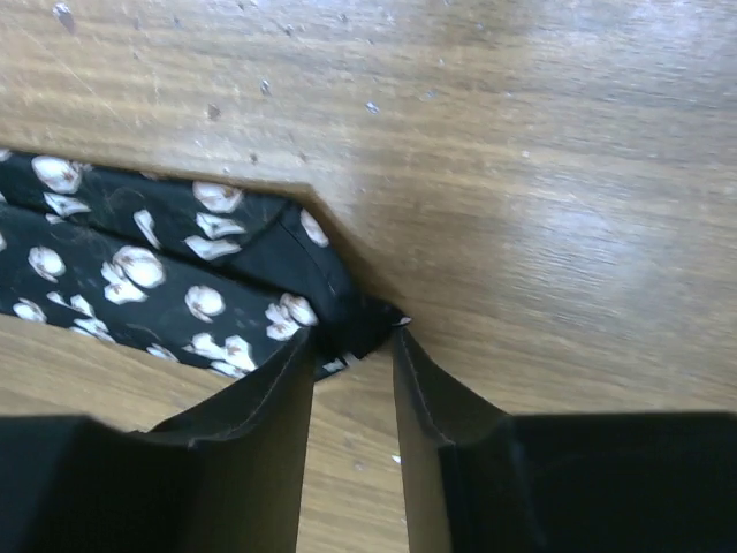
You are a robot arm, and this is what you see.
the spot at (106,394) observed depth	196 mm
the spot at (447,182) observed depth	125 mm
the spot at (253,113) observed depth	126 mm
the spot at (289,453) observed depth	105 mm
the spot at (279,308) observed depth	146 mm
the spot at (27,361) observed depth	195 mm
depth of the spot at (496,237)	130 mm
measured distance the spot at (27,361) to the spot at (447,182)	196 mm
